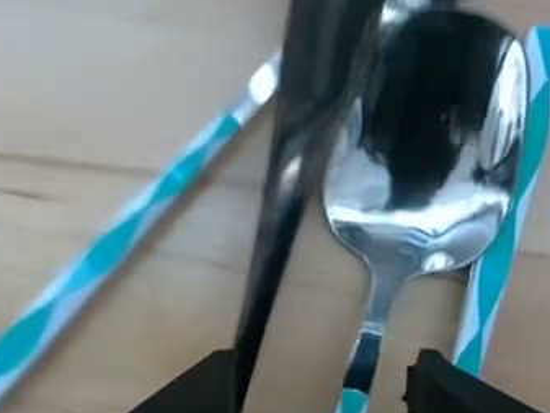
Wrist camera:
With the spoon near (430, 139) held fixed, is a leftward move what the gripper needs to line up with it?
(a) Yes
(b) No

(b) No

Which vertical direction, in this photo, should the gripper move to put distance between itself and the spoon near (430, 139)?
(a) down
(b) up

(a) down

